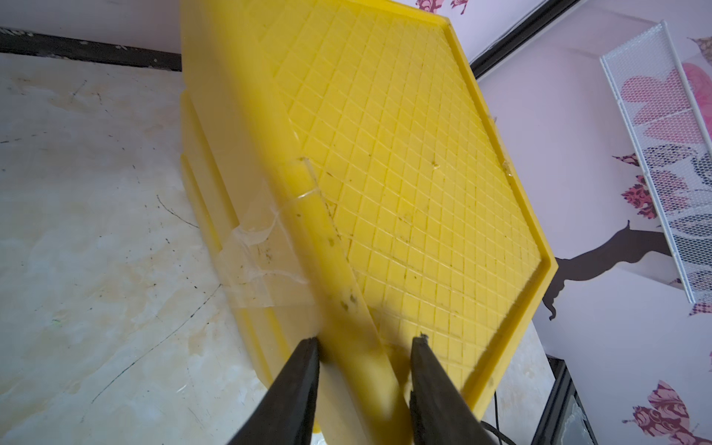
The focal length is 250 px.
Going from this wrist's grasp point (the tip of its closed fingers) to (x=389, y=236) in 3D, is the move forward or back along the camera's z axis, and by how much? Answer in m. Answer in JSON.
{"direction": "forward", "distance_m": 0.023}

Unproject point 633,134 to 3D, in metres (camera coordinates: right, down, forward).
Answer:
(0.523, -0.140, 0.474)

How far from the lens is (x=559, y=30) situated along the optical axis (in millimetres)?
547

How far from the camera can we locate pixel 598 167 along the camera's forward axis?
1.780 ft

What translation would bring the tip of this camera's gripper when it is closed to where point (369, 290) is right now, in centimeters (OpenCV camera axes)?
(0.4, -2.0, 1.0)

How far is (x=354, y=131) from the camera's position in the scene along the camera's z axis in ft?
0.402

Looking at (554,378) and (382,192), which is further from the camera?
(554,378)

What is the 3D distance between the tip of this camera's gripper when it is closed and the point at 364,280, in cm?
2.6

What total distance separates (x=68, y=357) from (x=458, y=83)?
36.5cm

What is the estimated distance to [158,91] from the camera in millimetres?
265

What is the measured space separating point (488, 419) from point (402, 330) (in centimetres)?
47.8

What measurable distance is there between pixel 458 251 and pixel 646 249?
649mm

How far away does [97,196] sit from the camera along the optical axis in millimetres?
217

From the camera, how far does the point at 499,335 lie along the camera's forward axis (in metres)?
0.148

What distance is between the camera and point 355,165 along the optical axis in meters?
0.117

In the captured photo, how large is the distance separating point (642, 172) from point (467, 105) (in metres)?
0.553

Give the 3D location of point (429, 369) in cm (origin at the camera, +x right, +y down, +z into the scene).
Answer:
(2.2, 4.4, 7.5)

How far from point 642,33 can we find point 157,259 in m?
0.808

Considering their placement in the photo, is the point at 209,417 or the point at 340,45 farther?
the point at 209,417

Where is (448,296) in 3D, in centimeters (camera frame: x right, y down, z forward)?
(4.8, 4.1, 13.3)

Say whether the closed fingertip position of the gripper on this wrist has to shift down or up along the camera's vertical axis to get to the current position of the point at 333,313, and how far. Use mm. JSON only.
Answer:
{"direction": "up", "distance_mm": 21}

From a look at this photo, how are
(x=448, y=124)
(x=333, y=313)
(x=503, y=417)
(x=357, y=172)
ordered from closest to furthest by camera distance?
1. (x=333, y=313)
2. (x=357, y=172)
3. (x=448, y=124)
4. (x=503, y=417)

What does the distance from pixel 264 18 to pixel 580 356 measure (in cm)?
90.5

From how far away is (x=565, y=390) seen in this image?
608 mm

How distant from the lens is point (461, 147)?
0.605ft

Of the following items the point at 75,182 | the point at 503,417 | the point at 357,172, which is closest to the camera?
the point at 357,172

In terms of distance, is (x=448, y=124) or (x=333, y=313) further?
(x=448, y=124)
